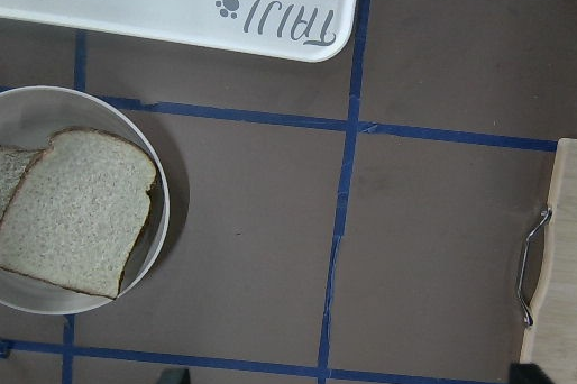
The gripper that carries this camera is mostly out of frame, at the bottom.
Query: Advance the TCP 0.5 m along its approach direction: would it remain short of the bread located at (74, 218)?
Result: No.
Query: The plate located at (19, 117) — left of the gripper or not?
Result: Yes.
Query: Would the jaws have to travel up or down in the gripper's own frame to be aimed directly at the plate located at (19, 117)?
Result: Up.
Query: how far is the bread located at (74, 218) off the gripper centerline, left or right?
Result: Left 20.3 cm.
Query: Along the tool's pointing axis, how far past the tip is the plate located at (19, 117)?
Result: Approx. 29.2 cm.
